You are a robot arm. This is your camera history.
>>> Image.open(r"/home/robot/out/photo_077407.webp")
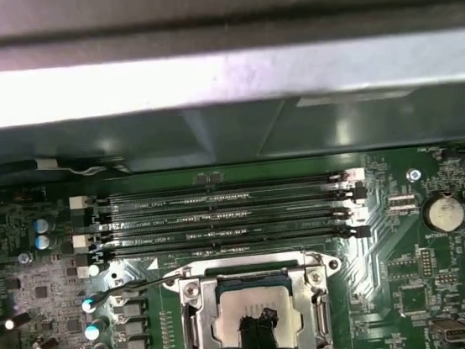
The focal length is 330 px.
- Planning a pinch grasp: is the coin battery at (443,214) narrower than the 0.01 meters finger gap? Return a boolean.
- false
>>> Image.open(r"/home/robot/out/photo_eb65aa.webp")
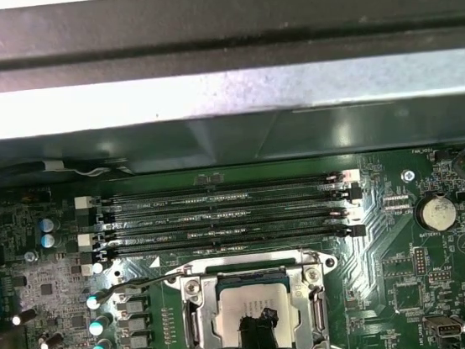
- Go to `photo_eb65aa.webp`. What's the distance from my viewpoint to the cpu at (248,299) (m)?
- ~0.191 meters
